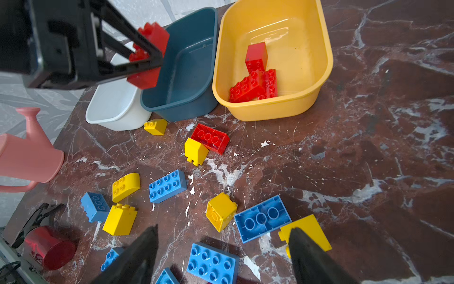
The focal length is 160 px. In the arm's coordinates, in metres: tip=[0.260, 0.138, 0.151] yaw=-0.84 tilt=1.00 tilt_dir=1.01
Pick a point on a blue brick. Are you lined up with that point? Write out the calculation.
Blue brick: at (265, 217)
Spot straight below the gripper: (259, 231)
Gap right in the picture: about 0.011 m
Gap up in the picture: about 0.015 m
Picture right, in the arm's axes = (cos(yaw), sin(yaw)) = (cos(-0.84), sin(-0.84)) = (0.667, -0.745)
Picture up, in the arm's axes = (-sin(yaw), cos(yaw)) = (0.745, 0.667)
Move = gap right * picture right + gap up * picture up = 0.011 * (0.667, -0.745) + 0.015 * (0.745, 0.667) = (0.019, 0.002) m
Goal = tip + move = (0.260, 0.138) + (0.019, 0.002) = (0.279, 0.140) m
Length of the move = sqrt(0.019^2 + 0.002^2) = 0.019 m
Lined up (within 0.02 m)? 0.019 < 0.02, so yes
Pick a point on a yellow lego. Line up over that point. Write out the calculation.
Yellow lego: at (221, 207)
Spot straight below the gripper: (259, 231)
Gap right in the picture: about -0.046 m
Gap up in the picture: about 0.028 m
Picture right, in the arm's axes = (cos(yaw), sin(yaw)) = (cos(-0.84), sin(-0.84)) = (0.667, -0.745)
Picture up, in the arm's axes = (-sin(yaw), cos(yaw)) = (0.745, 0.667)
Move = gap right * picture right + gap up * picture up = -0.046 * (0.667, -0.745) + 0.028 * (0.745, 0.667) = (-0.010, 0.053) m
Goal = tip + move = (0.260, 0.138) + (-0.010, 0.053) = (0.250, 0.191) m
Length of the move = sqrt((-0.010)^2 + 0.053^2) = 0.054 m
Already lined up (within 0.02 m)? 0.054 >= 0.02, so no
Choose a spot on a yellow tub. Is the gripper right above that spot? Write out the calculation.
Yellow tub: at (287, 24)
Spot straight below the gripper: (259, 231)
Gap right in the picture: about 0.099 m
Gap up in the picture: about 0.352 m
Picture right, in the arm's axes = (cos(yaw), sin(yaw)) = (cos(-0.84), sin(-0.84)) = (0.667, -0.745)
Picture up, in the arm's axes = (-sin(yaw), cos(yaw)) = (0.745, 0.667)
Move = gap right * picture right + gap up * picture up = 0.099 * (0.667, -0.745) + 0.352 * (0.745, 0.667) = (0.328, 0.161) m
Goal = tip + move = (0.260, 0.138) + (0.328, 0.161) = (0.588, 0.299) m
Length of the move = sqrt(0.328^2 + 0.161^2) = 0.365 m
Lined up (within 0.02 m)? 0.365 >= 0.02, so no
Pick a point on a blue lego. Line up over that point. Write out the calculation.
Blue lego: at (169, 185)
Spot straight below the gripper: (259, 231)
Gap right in the picture: about -0.142 m
Gap up in the picture: about 0.065 m
Picture right, in the arm's axes = (cos(yaw), sin(yaw)) = (cos(-0.84), sin(-0.84)) = (0.667, -0.745)
Picture up, in the arm's axes = (-sin(yaw), cos(yaw)) = (0.745, 0.667)
Move = gap right * picture right + gap up * picture up = -0.142 * (0.667, -0.745) + 0.065 * (0.745, 0.667) = (-0.046, 0.149) m
Goal = tip + move = (0.260, 0.138) + (-0.046, 0.149) = (0.214, 0.287) m
Length of the move = sqrt((-0.046)^2 + 0.149^2) = 0.156 m
Already lined up (within 0.02 m)? 0.156 >= 0.02, so no
